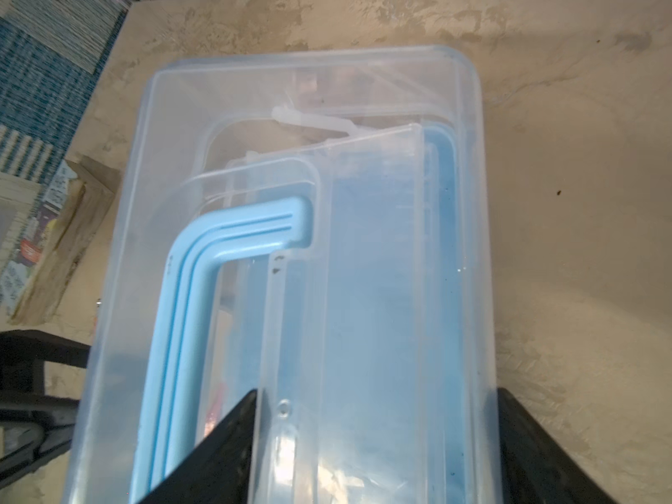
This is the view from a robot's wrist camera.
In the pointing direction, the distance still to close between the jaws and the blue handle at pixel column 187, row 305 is 25 millimeters.
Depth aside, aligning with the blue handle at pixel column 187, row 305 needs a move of 69 millimeters left and 22 millimeters up.
